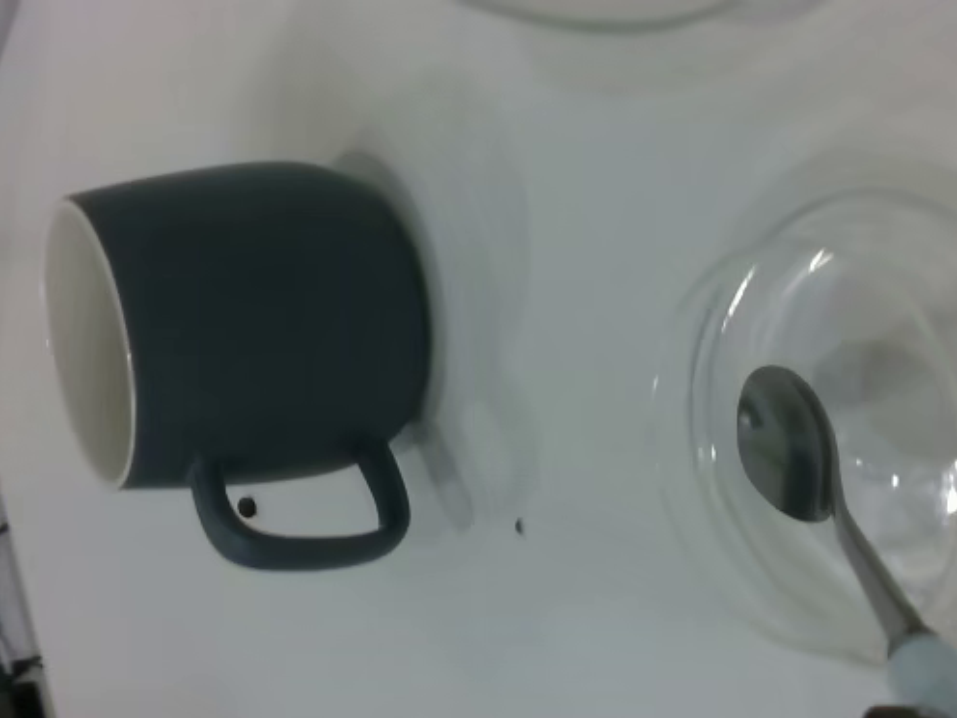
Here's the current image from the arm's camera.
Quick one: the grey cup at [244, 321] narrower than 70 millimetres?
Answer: No.
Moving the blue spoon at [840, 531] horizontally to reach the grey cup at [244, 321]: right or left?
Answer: left
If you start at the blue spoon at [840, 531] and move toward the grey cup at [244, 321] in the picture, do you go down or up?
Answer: up
